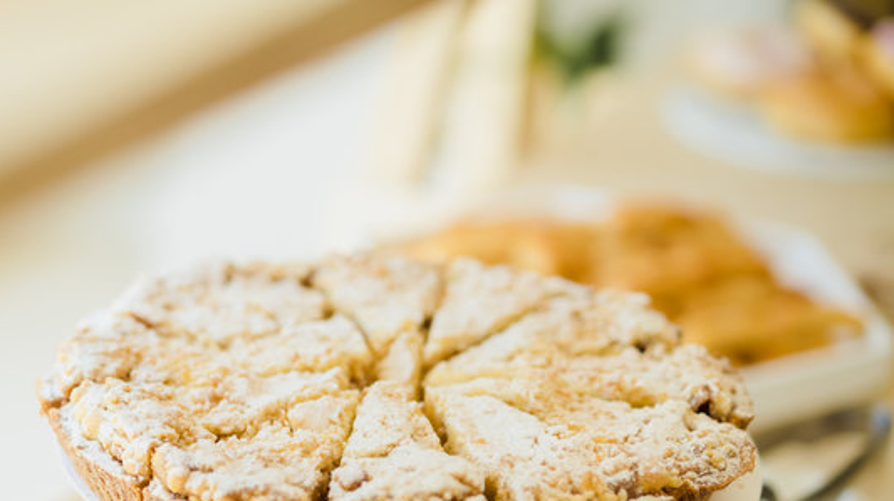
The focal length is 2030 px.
- real distance the spot at (556, 362) to the slice of tart at (587, 470): 85 millimeters
- camera-to-crumb-topped tart at (396, 421) distance: 721 millimeters
- the slice of tart at (587, 470) camera distance: 681 millimeters
- the spot at (324, 337) z-depth: 770 millimeters
- camera-to-spot at (556, 362) distance: 757 millimeters
- line length the spot at (680, 364) to the crumb-topped tart at (396, 421): 118 millimeters
